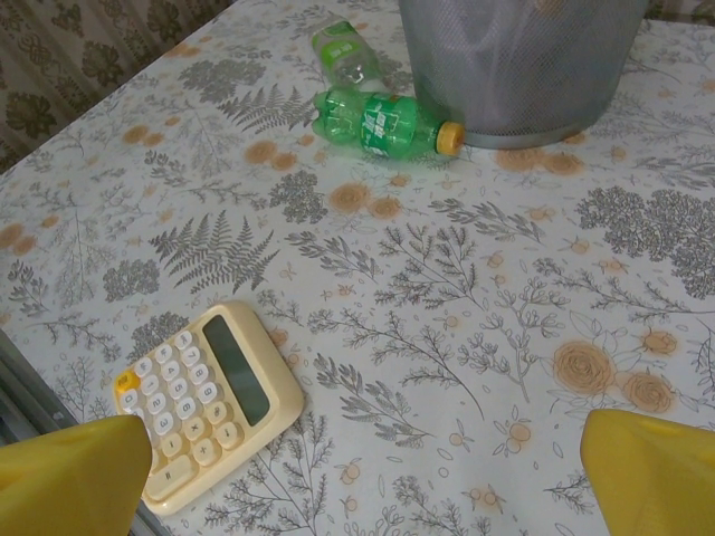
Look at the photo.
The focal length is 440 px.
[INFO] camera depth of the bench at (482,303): 35cm.
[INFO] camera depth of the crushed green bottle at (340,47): 51cm.
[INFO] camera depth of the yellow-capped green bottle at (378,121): 42cm.
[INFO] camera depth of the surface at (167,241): 47cm.
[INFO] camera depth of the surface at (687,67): 45cm.
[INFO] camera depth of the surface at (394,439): 30cm.
